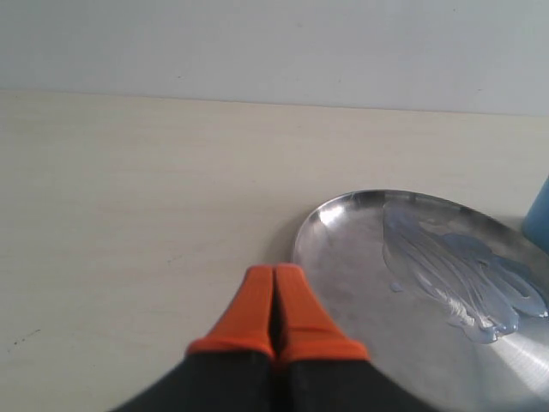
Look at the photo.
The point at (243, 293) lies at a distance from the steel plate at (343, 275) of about 29.0 centimetres.
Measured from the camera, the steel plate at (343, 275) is 37.4 centimetres away.
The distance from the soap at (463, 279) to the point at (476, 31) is 44.0 centimetres.
